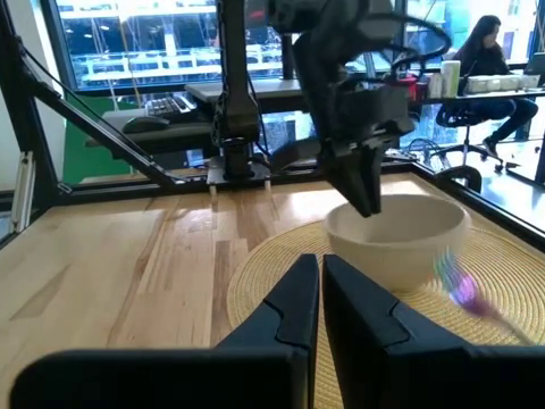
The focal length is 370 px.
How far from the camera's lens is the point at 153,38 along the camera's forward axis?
10.327 feet

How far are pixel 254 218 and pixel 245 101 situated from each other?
0.221 metres

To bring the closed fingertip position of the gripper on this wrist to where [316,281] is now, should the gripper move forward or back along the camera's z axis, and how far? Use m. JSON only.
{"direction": "back", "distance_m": 0.024}

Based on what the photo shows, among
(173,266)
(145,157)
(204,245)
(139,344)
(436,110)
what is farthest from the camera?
(436,110)

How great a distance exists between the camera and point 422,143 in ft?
10.751

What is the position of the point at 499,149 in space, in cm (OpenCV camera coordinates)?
(222.0, -53.9, 350.3)

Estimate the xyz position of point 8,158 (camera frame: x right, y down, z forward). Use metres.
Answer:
(-2.195, -0.382, 3.136)

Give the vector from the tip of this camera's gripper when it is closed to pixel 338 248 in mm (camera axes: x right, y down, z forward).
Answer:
(52, 25, 261)

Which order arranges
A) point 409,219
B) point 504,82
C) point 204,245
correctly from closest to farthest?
point 409,219 < point 204,245 < point 504,82

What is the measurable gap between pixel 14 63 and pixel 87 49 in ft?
9.677

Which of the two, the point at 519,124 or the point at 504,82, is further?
the point at 519,124

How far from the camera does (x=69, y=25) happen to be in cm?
306.0

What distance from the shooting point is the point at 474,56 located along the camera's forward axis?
9.497ft

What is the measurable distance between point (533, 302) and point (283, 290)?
15.10 inches

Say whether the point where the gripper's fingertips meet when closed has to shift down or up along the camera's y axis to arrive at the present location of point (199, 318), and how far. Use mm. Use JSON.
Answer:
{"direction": "down", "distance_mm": 96}

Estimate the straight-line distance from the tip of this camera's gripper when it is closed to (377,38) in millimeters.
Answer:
288

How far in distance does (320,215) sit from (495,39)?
3135 mm

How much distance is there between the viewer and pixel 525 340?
308mm

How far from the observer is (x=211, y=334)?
0.350 meters

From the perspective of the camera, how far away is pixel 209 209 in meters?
0.643

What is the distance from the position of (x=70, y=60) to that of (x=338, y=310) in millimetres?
3709

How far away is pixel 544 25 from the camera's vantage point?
3.253 m

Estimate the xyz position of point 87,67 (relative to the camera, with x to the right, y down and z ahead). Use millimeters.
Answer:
(-1559, -1158, 3169)

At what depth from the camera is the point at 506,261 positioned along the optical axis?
0.424 meters

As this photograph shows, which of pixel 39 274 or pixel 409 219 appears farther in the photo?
pixel 39 274

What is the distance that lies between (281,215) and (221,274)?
0.183 m
